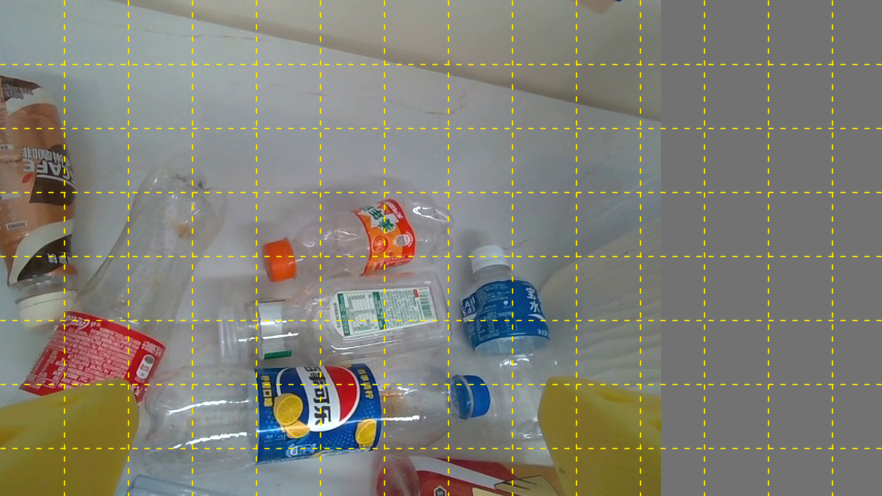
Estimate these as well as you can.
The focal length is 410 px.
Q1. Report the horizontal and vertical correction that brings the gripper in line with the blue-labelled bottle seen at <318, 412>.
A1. left: 1.0 cm, down: 12.2 cm

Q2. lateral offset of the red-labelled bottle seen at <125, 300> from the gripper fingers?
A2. left: 12.4 cm

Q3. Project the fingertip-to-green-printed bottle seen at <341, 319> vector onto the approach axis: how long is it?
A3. 15.5 cm

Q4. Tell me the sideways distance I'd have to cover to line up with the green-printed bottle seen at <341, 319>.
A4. right: 0.4 cm

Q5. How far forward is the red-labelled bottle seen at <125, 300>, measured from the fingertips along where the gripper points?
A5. 13.1 cm

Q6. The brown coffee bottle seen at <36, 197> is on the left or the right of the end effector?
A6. left

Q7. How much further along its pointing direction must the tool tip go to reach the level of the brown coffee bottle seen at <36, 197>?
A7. 17.0 cm

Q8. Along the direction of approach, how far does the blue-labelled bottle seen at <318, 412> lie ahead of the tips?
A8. 10.6 cm

